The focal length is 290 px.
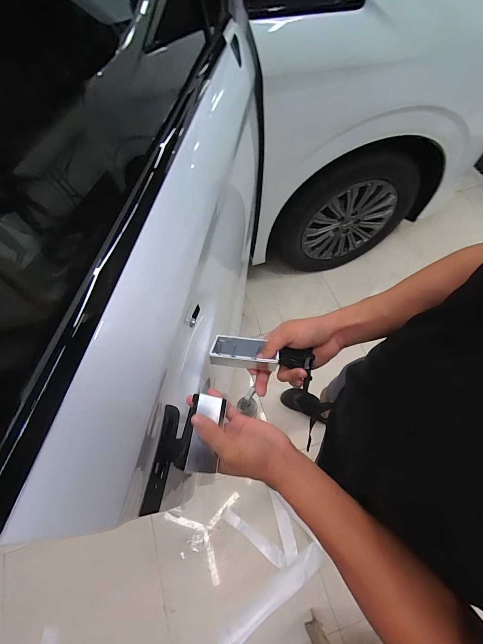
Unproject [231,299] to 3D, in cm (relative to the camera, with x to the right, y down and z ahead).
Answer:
(-5.3, -11.9, 158.3)

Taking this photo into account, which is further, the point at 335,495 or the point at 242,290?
the point at 242,290

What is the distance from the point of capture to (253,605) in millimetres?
1055

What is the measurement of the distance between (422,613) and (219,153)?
3.706ft

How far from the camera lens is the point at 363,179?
121.8 cm

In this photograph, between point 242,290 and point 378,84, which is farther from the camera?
point 242,290

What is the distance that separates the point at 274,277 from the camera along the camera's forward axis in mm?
1686

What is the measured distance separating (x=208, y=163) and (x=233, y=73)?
0.32m

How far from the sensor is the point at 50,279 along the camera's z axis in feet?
4.14

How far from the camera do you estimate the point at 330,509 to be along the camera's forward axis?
1.075ft

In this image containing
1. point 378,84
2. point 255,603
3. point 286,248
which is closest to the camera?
point 378,84

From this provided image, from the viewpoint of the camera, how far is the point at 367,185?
1.25m

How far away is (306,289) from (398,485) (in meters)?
1.44

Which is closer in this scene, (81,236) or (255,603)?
(255,603)

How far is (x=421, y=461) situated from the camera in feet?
1.19

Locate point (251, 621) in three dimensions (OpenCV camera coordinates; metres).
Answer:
(0.036, 1.075, 1.033)

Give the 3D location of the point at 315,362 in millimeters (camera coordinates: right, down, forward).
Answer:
(111, 60, 438)

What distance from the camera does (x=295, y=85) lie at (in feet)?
2.77

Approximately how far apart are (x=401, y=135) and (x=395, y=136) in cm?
4.2

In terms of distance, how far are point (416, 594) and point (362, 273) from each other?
1.70m

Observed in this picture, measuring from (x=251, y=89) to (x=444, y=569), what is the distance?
103.6 centimetres

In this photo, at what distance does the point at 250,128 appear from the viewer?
3.051 feet

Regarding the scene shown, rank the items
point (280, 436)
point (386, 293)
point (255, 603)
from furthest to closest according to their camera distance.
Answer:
point (255, 603) > point (386, 293) > point (280, 436)
